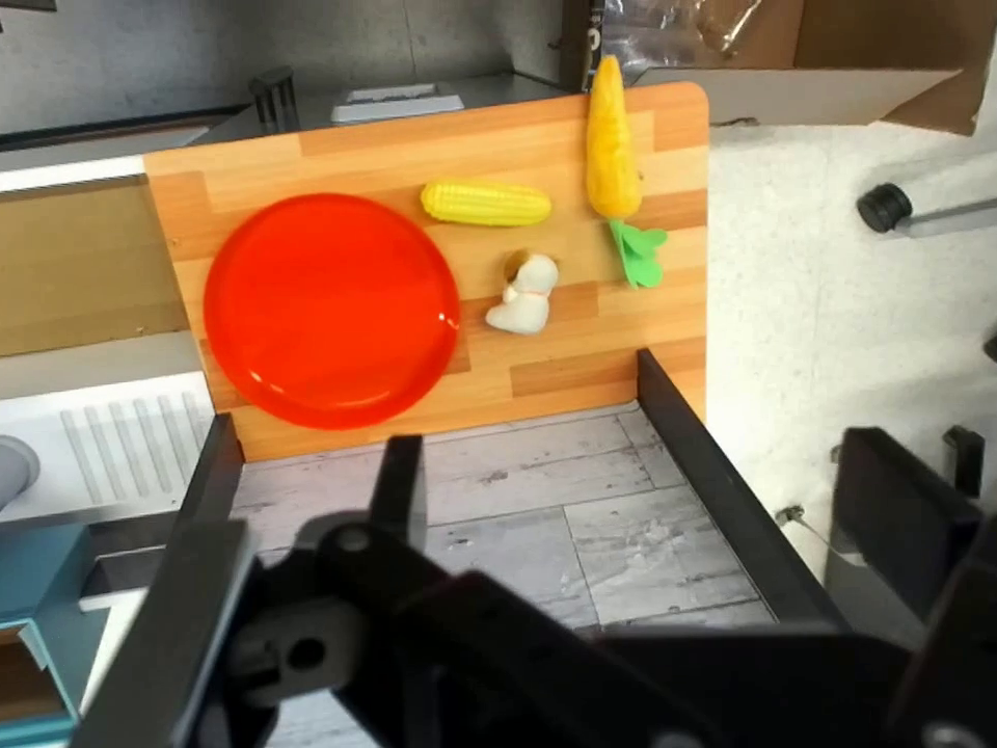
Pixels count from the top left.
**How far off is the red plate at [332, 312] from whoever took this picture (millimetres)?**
571 millimetres

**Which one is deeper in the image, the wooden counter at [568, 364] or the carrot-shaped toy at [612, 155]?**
the wooden counter

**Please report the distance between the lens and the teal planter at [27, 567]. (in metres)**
0.530 metres

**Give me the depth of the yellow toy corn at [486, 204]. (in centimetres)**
52.7 centimetres

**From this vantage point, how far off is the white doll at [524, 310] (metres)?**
0.562 metres

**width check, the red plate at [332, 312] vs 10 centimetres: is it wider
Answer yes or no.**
yes

